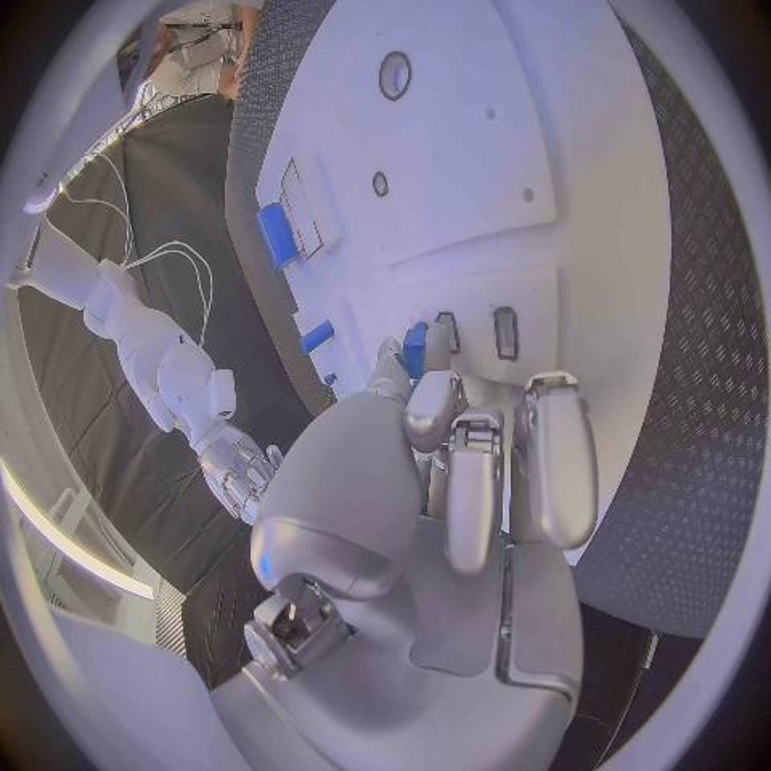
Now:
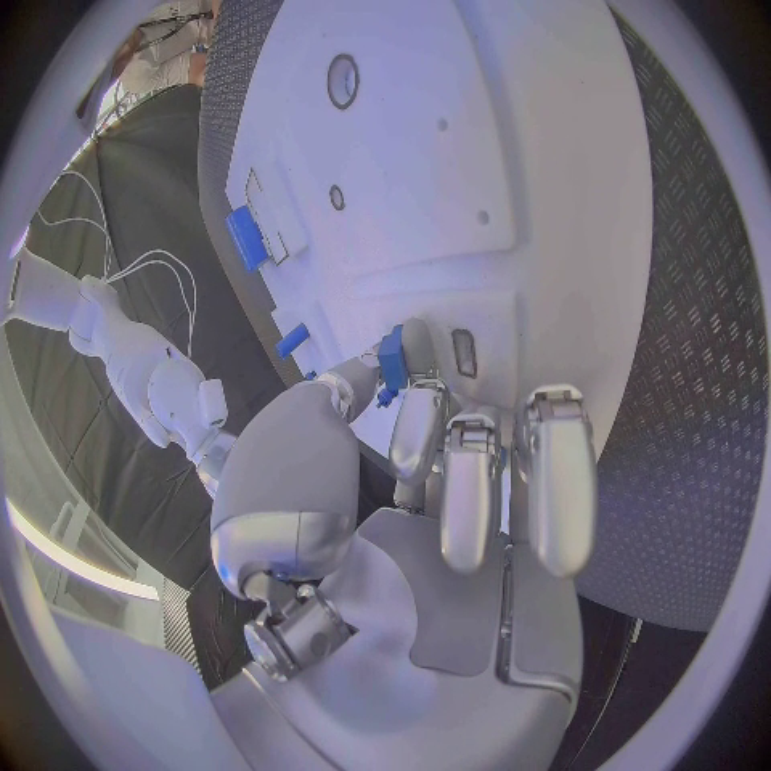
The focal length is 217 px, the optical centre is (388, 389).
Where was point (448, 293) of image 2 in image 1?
[490, 273]
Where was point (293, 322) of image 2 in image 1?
[316, 320]
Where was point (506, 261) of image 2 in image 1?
[547, 238]
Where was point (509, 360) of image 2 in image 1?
[551, 338]
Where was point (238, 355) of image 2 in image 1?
[252, 364]
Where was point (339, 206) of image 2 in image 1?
[382, 192]
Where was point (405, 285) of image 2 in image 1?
[444, 269]
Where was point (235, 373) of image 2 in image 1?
[248, 381]
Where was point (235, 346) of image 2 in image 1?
[250, 354]
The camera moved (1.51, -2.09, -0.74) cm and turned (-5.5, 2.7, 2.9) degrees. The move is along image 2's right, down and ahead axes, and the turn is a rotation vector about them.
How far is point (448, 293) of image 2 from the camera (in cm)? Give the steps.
Same point in image 1: (490, 273)
Lens distortion: too large to triangulate
Estimated depth ≈ 10.4 cm
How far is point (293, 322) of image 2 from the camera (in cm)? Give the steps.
Same point in image 1: (316, 320)
Lens distortion: too large to triangulate
Estimated depth ≈ 26.7 cm
